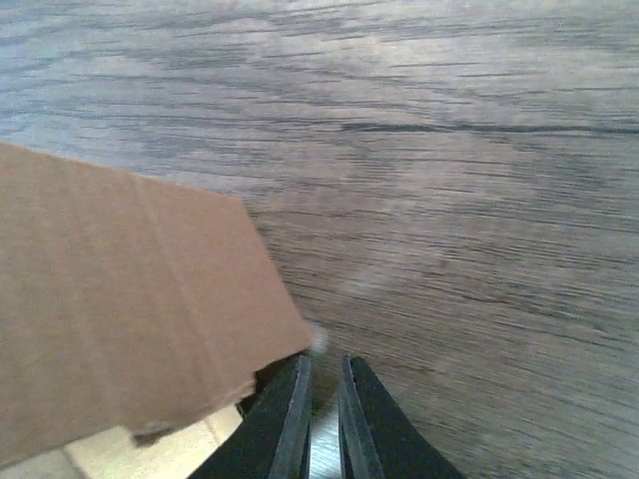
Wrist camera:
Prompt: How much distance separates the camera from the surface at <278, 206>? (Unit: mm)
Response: 112 mm

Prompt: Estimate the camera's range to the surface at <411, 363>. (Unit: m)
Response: 0.097 m

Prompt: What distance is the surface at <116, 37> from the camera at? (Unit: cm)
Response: 13.9 cm

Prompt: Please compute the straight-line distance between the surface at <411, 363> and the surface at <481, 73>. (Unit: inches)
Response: 2.8 in

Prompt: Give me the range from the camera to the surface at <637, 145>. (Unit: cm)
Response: 7.9 cm

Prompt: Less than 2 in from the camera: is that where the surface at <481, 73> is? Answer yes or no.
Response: no

